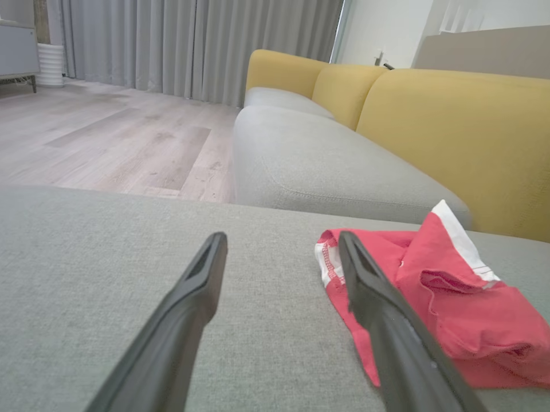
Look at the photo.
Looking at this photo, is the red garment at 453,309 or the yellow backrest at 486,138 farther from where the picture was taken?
yellow backrest

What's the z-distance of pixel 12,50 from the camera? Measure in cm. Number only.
194.0

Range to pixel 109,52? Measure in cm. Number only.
310.8

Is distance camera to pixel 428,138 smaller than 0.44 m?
no

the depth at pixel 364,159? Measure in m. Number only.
0.785

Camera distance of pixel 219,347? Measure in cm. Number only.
17.9

